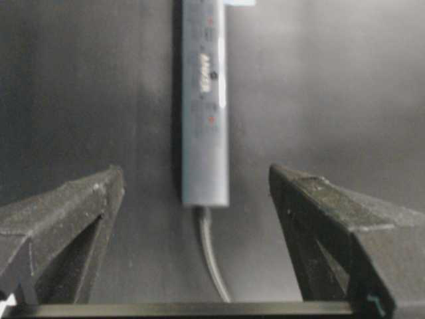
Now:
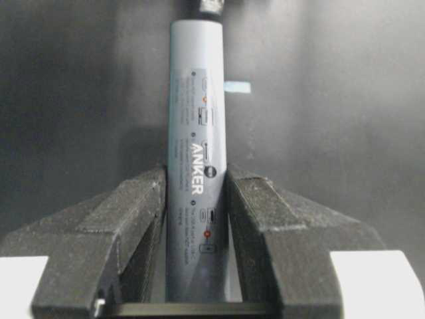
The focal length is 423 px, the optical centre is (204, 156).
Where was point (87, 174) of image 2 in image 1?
[106, 97]
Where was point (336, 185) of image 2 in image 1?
[349, 99]
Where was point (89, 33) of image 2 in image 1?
out of view
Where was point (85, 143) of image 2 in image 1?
[102, 69]
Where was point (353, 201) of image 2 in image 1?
[368, 112]
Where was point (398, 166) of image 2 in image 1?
[411, 78]
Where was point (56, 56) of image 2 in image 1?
out of view
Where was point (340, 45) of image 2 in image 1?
out of view
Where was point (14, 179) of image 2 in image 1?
[36, 105]
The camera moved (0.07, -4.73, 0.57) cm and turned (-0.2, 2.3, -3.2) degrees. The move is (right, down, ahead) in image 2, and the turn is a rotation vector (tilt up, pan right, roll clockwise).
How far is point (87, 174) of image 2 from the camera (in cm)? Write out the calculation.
Match in image 1: (106, 97)
Lens distortion: small
Corrected for the turn = (106, 97) rotated by (0.2, -2.3, 3.2) degrees = (91, 89)
Disparity in y = 89 - 174 = -85 px
Pixels from centre = 89 - 156 = -67 px
Depth = (focal length * move down - pixels from centre * move ahead) / disparity = (423 * (-4.73) - (-67) * 0.57) / (-85) = (-2000.79 - (-38.19)) / (-85) = -1962.6 / (-85) = 23.1 cm
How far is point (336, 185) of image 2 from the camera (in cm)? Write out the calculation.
Match in image 1: (349, 99)
Lens distortion: small
Corrected for the turn = (349, 99) rotated by (0.2, -2.3, 3.2) degrees = (333, 106)
Disparity in y = 106 - 185 = -79 px
Pixels from centre = 106 - 156 = -50 px
Depth = (focal length * move down - pixels from centre * move ahead) / disparity = (423 * (-4.73) - (-50) * 0.57) / (-79) = (-2000.79 - (-28.5)) / (-79) = -1972.29 / (-79) = 25.0 cm
